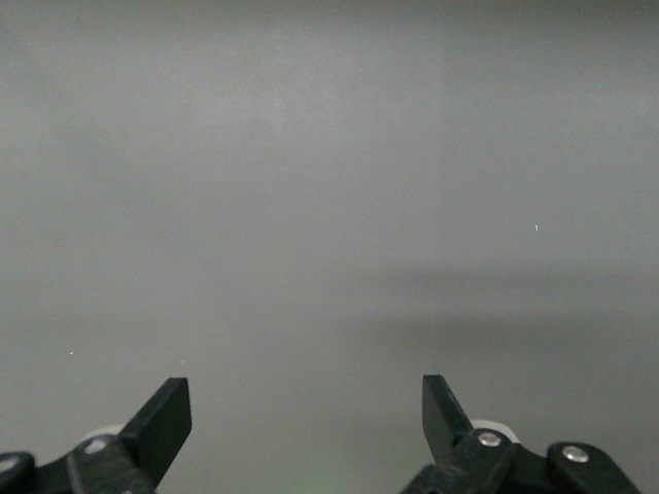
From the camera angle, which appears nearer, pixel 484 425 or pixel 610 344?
pixel 610 344

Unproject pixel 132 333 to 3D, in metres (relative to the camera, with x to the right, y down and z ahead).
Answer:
(-0.313, 0.129, 0.619)

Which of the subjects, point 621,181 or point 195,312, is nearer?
point 621,181

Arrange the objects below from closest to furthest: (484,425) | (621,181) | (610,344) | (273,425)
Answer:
(621,181) < (610,344) < (484,425) < (273,425)

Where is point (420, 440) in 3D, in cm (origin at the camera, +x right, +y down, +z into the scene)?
(13.4, 28.8, 60.3)

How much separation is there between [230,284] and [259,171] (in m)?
0.171

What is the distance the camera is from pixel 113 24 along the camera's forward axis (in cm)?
52.8

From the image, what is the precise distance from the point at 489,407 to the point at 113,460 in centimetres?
58.6

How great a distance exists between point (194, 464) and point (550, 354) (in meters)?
0.582

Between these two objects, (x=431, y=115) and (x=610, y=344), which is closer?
(x=431, y=115)

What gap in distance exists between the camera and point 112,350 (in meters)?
0.628

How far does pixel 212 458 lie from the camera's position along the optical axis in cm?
64.9

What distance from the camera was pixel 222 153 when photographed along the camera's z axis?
1.796 ft

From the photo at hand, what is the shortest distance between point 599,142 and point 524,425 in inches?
15.93

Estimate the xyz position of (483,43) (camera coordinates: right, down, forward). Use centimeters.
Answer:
(18.5, -25.6, 48.7)

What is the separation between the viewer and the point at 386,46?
19.63 inches

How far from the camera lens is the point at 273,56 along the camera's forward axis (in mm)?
515

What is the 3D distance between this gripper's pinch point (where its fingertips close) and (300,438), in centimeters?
51.7

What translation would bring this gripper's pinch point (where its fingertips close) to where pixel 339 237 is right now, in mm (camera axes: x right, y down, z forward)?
(19, -82, 389)

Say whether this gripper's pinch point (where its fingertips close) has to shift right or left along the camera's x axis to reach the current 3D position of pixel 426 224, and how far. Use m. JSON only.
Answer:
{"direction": "right", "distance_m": 0.137}

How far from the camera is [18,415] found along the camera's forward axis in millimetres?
671

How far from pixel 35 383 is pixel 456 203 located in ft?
2.382

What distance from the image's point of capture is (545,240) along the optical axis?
20.68 inches

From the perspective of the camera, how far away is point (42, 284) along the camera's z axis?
617mm

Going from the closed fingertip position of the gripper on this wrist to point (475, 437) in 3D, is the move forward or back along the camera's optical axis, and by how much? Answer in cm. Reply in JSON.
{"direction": "back", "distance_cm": 5.7}

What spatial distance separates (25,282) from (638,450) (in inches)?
37.53

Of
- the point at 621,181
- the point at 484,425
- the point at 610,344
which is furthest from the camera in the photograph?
the point at 484,425
